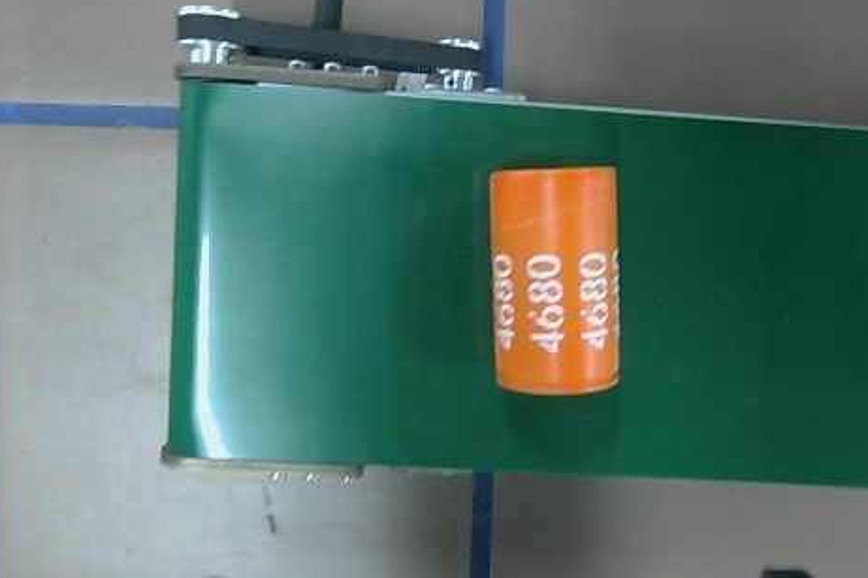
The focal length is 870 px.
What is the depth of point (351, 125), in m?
0.336
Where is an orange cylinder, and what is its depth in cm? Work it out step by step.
Location: (556, 285)
Edge pixels: (553, 168), (557, 394)
Apparent size = sqrt((557 - 553)**2 + (394 - 168)**2) = 226 px
Physical size ~ 8.1 cm
Distance = focal length * physical size / apparent size = 870 * 8.1 / 226 = 31.2 cm
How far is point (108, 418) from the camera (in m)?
0.415
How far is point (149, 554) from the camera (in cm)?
42.3
